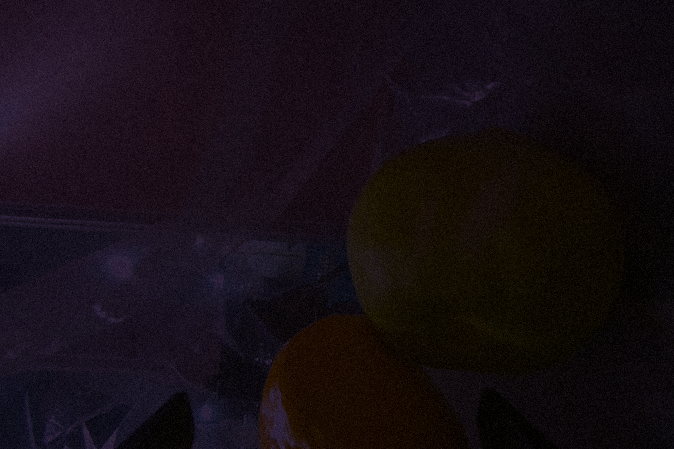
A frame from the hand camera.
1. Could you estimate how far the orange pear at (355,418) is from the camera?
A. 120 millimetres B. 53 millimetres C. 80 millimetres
C.
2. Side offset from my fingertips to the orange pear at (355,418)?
6 millimetres right.
